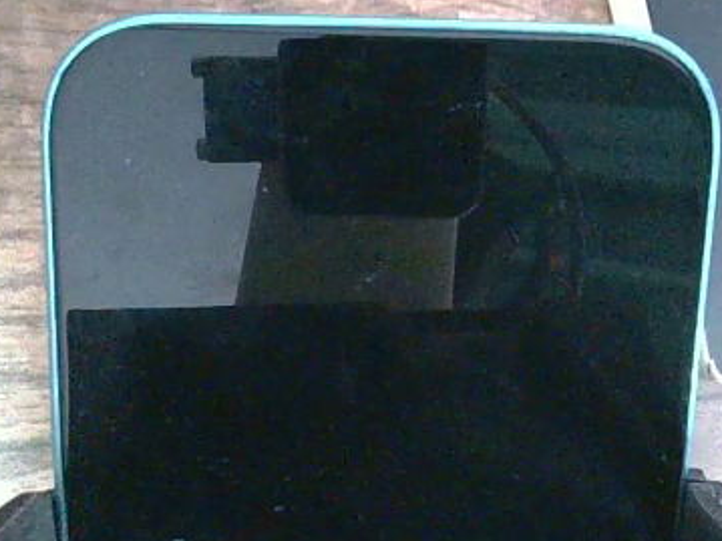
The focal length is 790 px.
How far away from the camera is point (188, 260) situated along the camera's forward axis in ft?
0.266

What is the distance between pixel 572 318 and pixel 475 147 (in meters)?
0.021

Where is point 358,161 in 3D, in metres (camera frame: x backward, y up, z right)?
(-0.080, 0.011, 0.000)

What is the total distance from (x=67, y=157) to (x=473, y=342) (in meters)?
0.046

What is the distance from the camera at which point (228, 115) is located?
79 mm

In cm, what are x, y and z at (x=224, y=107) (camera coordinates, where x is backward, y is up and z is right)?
(-7.9, 1.6, -1.4)

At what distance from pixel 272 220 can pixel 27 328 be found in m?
0.101

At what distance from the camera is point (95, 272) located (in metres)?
0.081

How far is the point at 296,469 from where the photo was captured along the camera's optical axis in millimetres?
85

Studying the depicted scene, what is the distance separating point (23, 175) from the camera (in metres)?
0.154

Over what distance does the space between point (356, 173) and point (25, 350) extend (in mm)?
109

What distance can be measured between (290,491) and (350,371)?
0.048 feet

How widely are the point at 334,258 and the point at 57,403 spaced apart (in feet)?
0.108

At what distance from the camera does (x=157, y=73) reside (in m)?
0.078

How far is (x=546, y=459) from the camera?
8.6 centimetres

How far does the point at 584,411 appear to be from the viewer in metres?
0.086

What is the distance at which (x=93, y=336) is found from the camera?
8.2cm

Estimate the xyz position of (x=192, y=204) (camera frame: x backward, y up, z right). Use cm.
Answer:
(-8.0, 0.7, -1.7)
